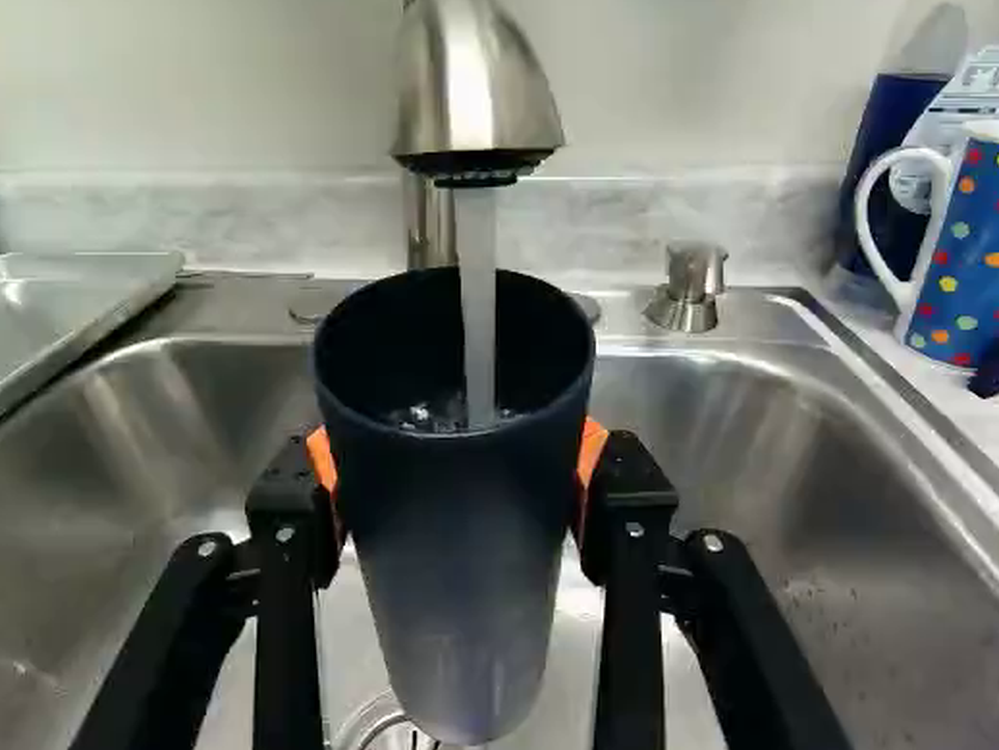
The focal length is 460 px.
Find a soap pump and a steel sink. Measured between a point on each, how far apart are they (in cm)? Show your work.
Soap pump: at (693, 286), depth ≈ 34.5 cm
Steel sink: at (787, 529), depth ≈ 31.3 cm
Gap across the image ≈ 17.7 cm
Depth gap = 34.5 - 31.3 = 3.2 cm
Straight-line distance = √(gap across the image² + depth gap²) = √(17.7² + 3.2²) = 18.0 cm
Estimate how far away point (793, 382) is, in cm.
30.3
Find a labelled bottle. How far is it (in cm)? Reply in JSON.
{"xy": [974, 91], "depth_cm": 27.7}
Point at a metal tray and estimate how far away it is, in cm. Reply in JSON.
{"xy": [14, 334], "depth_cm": 38.6}
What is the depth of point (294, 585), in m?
0.109
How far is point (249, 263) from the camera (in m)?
0.473
